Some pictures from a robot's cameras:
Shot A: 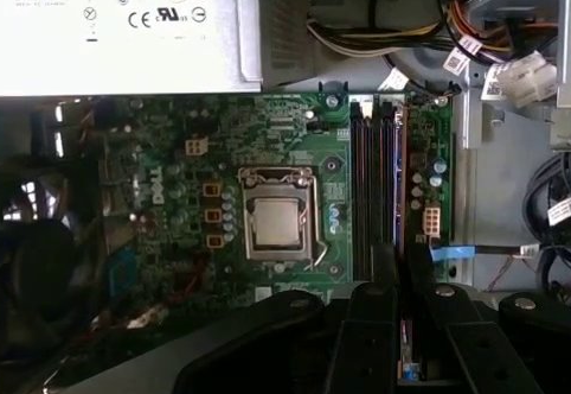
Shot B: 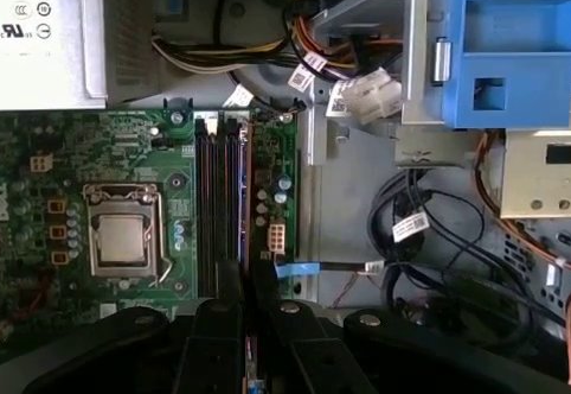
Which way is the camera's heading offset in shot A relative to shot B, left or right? Left.
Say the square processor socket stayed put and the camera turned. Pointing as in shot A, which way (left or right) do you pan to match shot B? Right.
